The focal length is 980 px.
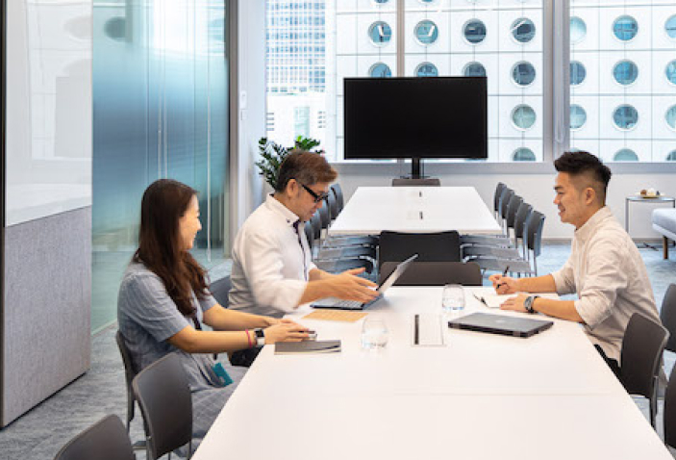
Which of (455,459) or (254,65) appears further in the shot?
(254,65)

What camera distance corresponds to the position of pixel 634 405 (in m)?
2.54

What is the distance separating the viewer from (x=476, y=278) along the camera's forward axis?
475 cm

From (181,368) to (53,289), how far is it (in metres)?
2.59

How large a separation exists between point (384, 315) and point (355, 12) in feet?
28.7

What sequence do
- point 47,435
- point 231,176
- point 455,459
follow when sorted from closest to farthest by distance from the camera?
point 455,459 → point 47,435 → point 231,176

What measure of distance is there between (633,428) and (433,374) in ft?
2.31

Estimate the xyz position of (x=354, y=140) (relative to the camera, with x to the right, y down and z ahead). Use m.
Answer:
(0.19, -1.00, 10.98)

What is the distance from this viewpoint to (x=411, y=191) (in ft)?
30.3

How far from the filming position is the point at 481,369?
9.64 feet

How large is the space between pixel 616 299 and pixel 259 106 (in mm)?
8265

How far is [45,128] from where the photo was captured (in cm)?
529

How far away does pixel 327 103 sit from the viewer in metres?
12.1

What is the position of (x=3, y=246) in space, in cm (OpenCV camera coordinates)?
(-162, 8, 481)

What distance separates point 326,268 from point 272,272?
2704 mm

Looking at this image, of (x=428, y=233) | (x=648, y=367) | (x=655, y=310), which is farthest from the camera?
(x=428, y=233)

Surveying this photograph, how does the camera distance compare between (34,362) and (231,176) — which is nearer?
(34,362)

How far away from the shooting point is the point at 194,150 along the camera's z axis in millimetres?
9151

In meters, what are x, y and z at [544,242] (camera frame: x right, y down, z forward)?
(2.52, 0.16, 11.80)

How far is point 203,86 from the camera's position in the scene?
9409 millimetres

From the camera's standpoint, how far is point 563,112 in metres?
11.8

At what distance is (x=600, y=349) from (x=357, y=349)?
43.5 inches

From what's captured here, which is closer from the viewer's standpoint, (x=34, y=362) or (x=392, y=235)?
(x=34, y=362)
